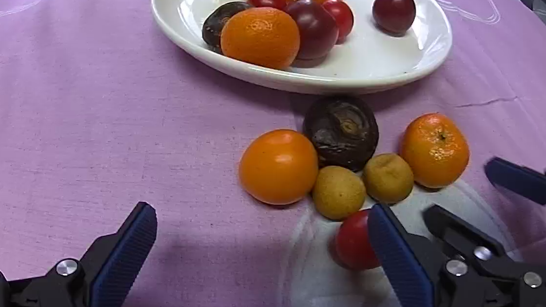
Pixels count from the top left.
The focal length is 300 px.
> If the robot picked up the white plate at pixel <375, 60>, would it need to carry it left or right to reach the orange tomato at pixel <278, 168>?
left
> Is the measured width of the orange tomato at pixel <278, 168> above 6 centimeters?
no
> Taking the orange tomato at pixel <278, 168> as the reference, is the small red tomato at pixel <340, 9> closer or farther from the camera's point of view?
farther
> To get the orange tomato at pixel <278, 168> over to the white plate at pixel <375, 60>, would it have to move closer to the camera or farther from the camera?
farther
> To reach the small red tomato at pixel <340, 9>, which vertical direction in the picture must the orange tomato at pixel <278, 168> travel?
up
